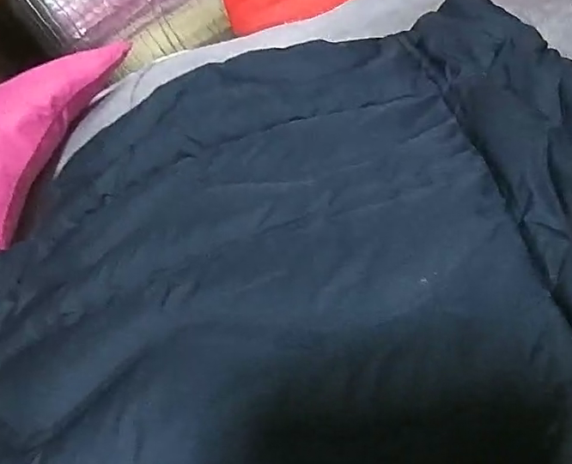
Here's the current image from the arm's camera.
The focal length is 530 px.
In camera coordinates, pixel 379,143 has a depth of 22.9 centimetres.
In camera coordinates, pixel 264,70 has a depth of 29.4 centimetres.
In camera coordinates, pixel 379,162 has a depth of 21.8 centimetres.
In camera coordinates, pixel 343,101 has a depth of 26.3 centimetres.
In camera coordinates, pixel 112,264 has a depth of 23.4 centimetres.
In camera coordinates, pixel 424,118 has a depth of 22.5 centimetres.
